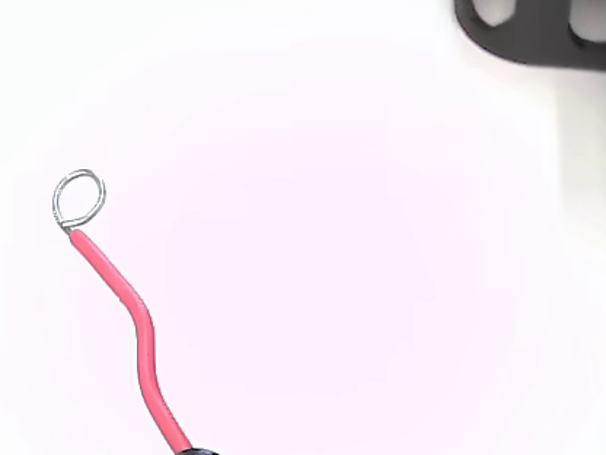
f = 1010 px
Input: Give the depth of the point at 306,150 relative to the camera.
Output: Roughly 346 mm
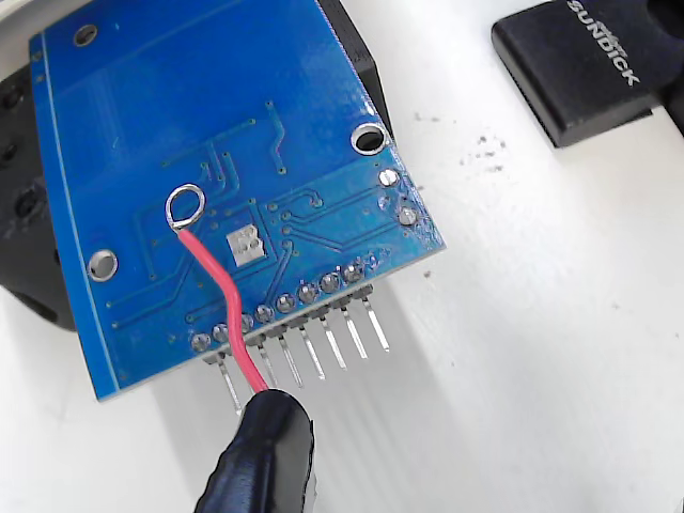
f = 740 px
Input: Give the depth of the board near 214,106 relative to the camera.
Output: Roughly 178 mm
